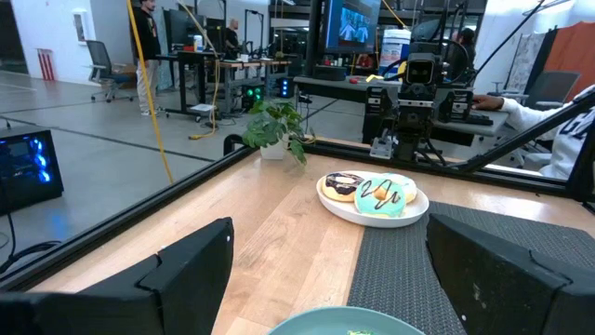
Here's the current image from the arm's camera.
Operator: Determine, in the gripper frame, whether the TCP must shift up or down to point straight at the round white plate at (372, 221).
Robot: down
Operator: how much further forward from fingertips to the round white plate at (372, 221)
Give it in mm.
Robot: 307 millimetres
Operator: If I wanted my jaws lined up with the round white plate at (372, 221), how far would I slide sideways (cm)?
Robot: right: 9.9 centimetres
